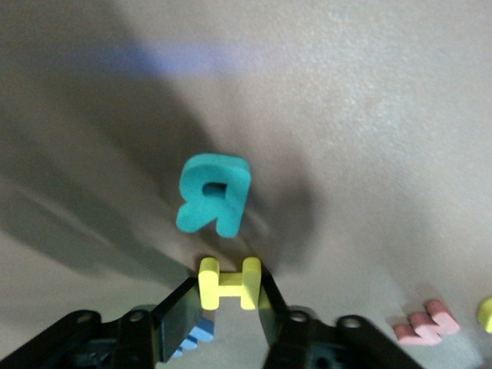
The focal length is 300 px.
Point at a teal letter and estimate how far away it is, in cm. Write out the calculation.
Position in the image: (214, 182)
Edges: (180, 190), (246, 198)
Span in the image = √((246 - 180)² + (198 - 190)²) = 66 px
Physical span ≈ 2.5 cm
Depth = focal length · physical span / span in the image = 300 · 2.5 / 66 = 11.4 cm
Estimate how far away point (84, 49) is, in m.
0.089
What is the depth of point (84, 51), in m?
0.090
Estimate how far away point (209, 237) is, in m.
0.135
